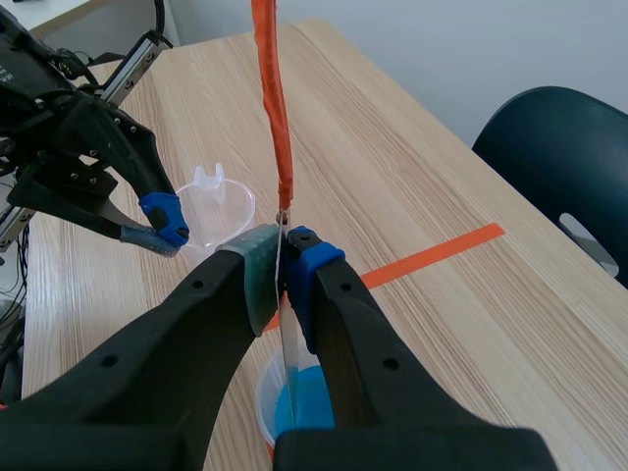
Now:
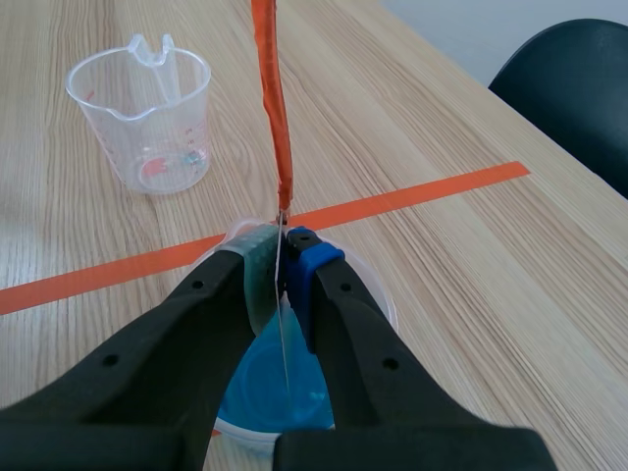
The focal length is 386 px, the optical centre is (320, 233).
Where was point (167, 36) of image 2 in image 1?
[219, 165]
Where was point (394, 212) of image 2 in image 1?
[396, 280]
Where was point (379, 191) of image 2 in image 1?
[384, 263]
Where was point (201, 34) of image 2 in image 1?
[232, 124]
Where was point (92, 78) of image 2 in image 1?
hidden
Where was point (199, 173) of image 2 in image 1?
hidden
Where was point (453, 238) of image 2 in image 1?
[441, 299]
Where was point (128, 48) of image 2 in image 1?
[193, 183]
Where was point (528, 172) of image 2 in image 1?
[503, 232]
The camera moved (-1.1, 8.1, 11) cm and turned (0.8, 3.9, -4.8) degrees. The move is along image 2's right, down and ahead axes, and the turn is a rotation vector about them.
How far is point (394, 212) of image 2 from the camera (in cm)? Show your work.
Match in image 1: (396, 280)
Lens distortion: small
With the camera's turn undone = (396, 280) rotated by (-0.8, -3.9, 4.8) degrees = (365, 290)
Shift in y = 290 - 212 = 78 px
Pixels from centre = 290 - 233 = 57 px
Depth = (focal length * move down - pixels from centre * move ahead) / shift = (386 * 8.1 - 57 * 11) / 78 = (3126.6 - 627) / 78 = 2499.6 / 78 = 32.0 cm
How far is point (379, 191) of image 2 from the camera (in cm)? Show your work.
Match in image 1: (384, 263)
Lens distortion: small
With the camera's turn undone = (384, 263) rotated by (-0.8, -3.9, 4.8) degrees = (354, 272)
Shift in y = 272 - 191 = 81 px
Pixels from centre = 272 - 233 = 39 px
Depth = (focal length * move down - pixels from centre * move ahead) / shift = (386 * 8.1 - 39 * 11) / 81 = (3126.6 - 429) / 81 = 2697.6 / 81 = 33.3 cm
